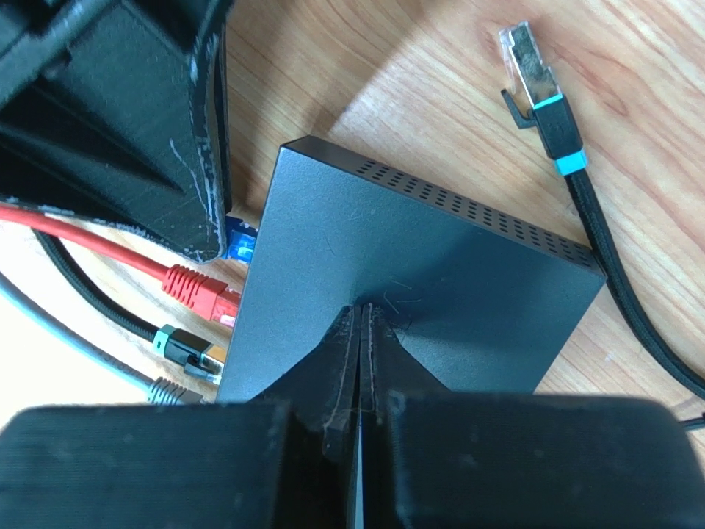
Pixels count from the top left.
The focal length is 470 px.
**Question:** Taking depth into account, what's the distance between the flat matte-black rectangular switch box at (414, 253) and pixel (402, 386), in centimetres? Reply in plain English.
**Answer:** 5.8 centimeters

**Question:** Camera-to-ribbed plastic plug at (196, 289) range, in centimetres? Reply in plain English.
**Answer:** 17.8 centimeters or so.

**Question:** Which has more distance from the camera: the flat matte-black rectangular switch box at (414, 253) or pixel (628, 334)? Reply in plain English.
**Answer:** My answer is pixel (628, 334).

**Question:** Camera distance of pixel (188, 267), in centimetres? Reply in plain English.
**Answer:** 19.4 centimeters from the camera.

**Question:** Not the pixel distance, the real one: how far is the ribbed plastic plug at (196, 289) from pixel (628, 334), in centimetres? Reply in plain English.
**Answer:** My estimate is 15.3 centimeters.

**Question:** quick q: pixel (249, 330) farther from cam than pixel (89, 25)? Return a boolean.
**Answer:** True

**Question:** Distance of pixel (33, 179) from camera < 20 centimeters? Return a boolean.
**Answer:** True

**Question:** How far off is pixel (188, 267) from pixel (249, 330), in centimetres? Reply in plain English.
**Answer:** My estimate is 5.1 centimeters.

